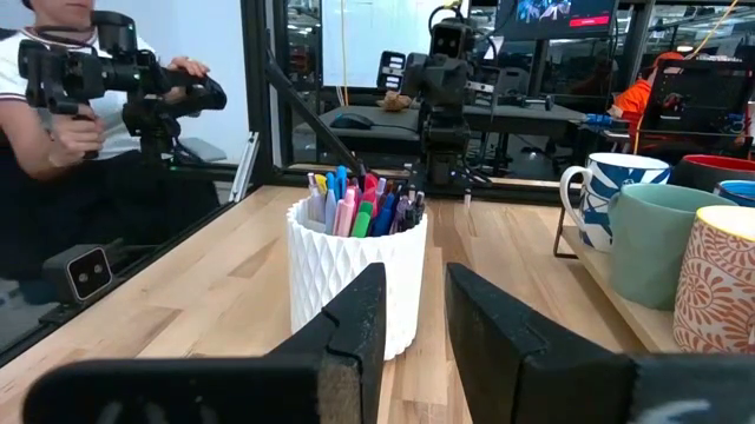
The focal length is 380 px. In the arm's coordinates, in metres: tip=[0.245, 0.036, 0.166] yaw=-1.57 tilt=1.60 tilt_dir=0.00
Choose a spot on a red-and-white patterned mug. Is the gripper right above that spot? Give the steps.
Red-and-white patterned mug: pixel (714, 311)
Where the gripper would land: below the image
Gap right in the image ≈ 0.225 m
Gap up in the image ≈ 0.131 m
Image right, in the arm's axes = (cos(yaw), sin(yaw)) = (cos(-1.57), sin(-1.57)) = (0.001, -1.000)
Image up, in the arm's axes = (-sin(yaw), cos(yaw)) = (1.000, 0.001)
Move = gap right * image right + gap up * image up = 0.225 * (0.001, -1.000) + 0.131 * (1.000, 0.001) = (0.131, -0.225) m
Target = tip + move = (0.245, 0.036) + (0.131, -0.225) = (0.376, -0.189) m
Length of the move = sqrt(0.131^2 + (-0.225)^2) = 0.260 m
Lined up (within 0.02 m)? 0.260 >= 0.02, so no
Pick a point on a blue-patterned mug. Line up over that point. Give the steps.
Blue-patterned mug: pixel (615, 170)
Where the gripper would land: below the image
Gap right in the image ≈ 0.246 m
Gap up in the image ≈ 0.316 m
Image right, in the arm's axes = (cos(yaw), sin(yaw)) = (cos(-1.57), sin(-1.57)) = (0.001, -1.000)
Image up, in the arm's axes = (-sin(yaw), cos(yaw)) = (1.000, 0.001)
Move = gap right * image right + gap up * image up = 0.246 * (0.001, -1.000) + 0.316 * (1.000, 0.001) = (0.316, -0.246) m
Target = tip + move = (0.245, 0.036) + (0.316, -0.246) = (0.561, -0.210) m
Length of the move = sqrt(0.316^2 + (-0.246)^2) = 0.400 m
Lined up before the move (within 0.02 m)? 0.400 >= 0.02, so no
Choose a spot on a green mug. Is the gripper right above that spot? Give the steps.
Green mug: pixel (654, 207)
Where the gripper would land: below the image
Gap right in the image ≈ 0.225 m
Gap up in the image ≈ 0.215 m
Image right, in the arm's axes = (cos(yaw), sin(yaw)) = (cos(-1.57), sin(-1.57)) = (0.001, -1.000)
Image up, in the arm's axes = (-sin(yaw), cos(yaw)) = (1.000, 0.001)
Move = gap right * image right + gap up * image up = 0.225 * (0.001, -1.000) + 0.215 * (1.000, 0.001) = (0.215, -0.225) m
Target = tip + move = (0.245, 0.036) + (0.215, -0.225) = (0.460, -0.189) m
Length of the move = sqrt(0.215^2 + (-0.225)^2) = 0.311 m
Lined up (within 0.02 m)? 0.311 >= 0.02, so no
